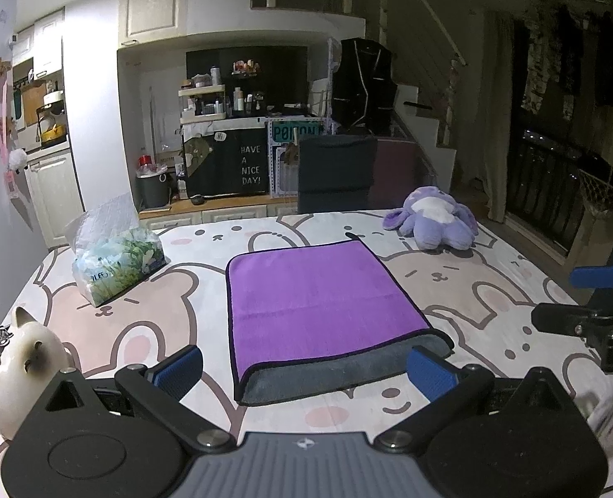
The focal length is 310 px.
Of the plastic-wrapped tissue pack at <115, 264> and the purple plush toy at <434, 222>, which is a longer way from the camera?
The purple plush toy
Of the table at <492, 272> and the grey underside at <319, 374>, which is a longer way from the camera?
The table
Of pixel <397, 33> and pixel <228, 247>, which is a longer way from the camera?
Pixel <397, 33>
